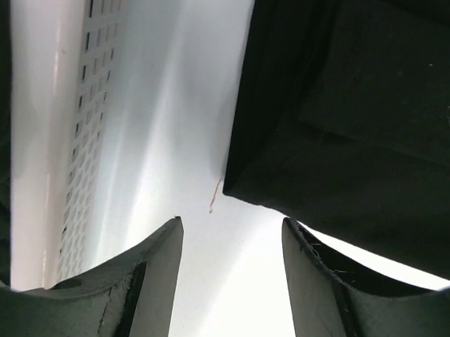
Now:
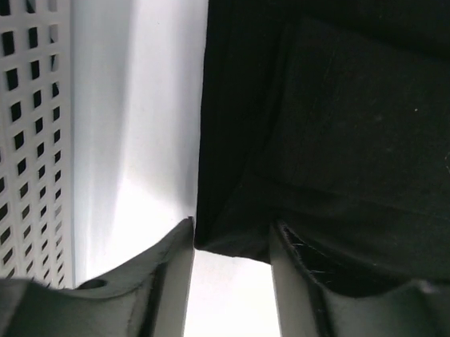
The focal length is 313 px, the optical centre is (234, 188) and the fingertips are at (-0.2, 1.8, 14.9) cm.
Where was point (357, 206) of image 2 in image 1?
[373, 151]
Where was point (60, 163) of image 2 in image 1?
[101, 123]
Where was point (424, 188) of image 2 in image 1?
[428, 136]
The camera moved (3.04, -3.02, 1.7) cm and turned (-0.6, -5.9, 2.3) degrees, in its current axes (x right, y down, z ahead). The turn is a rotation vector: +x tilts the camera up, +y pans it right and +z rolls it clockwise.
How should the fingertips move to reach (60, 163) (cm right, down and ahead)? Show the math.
Same point in image 1: (101, 123)
Lens distortion: small
Without the rotation = (101, 123) rotated by (0.6, 5.9, -2.3) degrees = (135, 127)
Disparity in x = 135 - 60 = 75 px
Pixels from centre = 135 - 234 = -99 px
Depth = (focal length × move right - pixels from centre × move ahead) / disparity = (313 × 3.04 - (-99) × 1.7) / 75 = (951.52 - (-168.3)) / 75 = 1119.82 / 75 = 14.9 cm
Right of the camera = (x - centre x) × depth / focal length = (60 - 234) × 14.9 / 313 = -8.3 cm
Down from the camera = (y - centre y) × depth / focal length = (163 - 188) × 14.9 / 313 = -1.2 cm
From the fingertips = (right, down, depth) - fingertips = (-8.3, -1.2, 14.9) - (-0.2, 1.8, 14.9) = (-8.1, -3.0, 0.0) cm
Between the fingers? no
